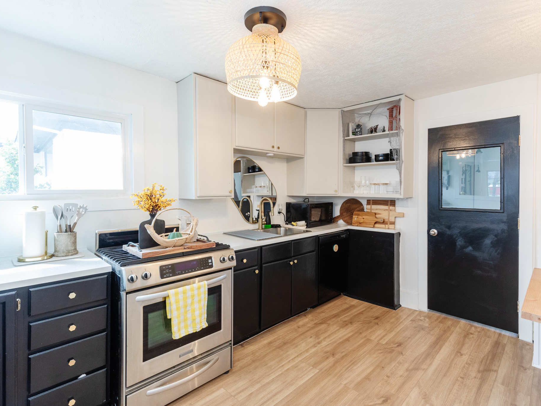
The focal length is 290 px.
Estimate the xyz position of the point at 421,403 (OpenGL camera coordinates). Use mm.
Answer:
(966, -1281, -1840)

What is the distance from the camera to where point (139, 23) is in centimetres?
183

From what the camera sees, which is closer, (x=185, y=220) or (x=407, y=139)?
(x=185, y=220)

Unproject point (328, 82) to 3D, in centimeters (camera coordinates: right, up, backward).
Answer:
(56, 115, -276)

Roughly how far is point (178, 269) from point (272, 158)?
210 cm

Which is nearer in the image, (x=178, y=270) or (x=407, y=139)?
(x=178, y=270)

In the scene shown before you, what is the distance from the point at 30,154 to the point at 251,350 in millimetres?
2234

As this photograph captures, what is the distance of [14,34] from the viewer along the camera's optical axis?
6.57 feet

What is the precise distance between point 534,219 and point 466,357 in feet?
4.43

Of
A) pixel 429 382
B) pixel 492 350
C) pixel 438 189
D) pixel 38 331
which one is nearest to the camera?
pixel 38 331

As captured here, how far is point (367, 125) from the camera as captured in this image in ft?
12.1

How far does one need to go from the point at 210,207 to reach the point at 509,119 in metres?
2.97

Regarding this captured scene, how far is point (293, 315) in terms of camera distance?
9.71 ft

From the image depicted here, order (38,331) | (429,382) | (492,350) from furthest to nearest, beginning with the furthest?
(492,350) > (429,382) > (38,331)

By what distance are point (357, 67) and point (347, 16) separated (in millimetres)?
742

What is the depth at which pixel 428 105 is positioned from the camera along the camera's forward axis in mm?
3165

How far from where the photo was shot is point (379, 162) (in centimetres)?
335

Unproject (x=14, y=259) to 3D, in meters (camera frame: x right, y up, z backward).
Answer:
(-1.64, -0.36, -1.93)

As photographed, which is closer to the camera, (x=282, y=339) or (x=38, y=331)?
(x=38, y=331)

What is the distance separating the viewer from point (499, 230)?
270 cm

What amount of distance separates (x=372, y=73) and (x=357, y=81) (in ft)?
0.70

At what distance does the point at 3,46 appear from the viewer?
1969mm

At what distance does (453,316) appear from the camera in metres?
3.03
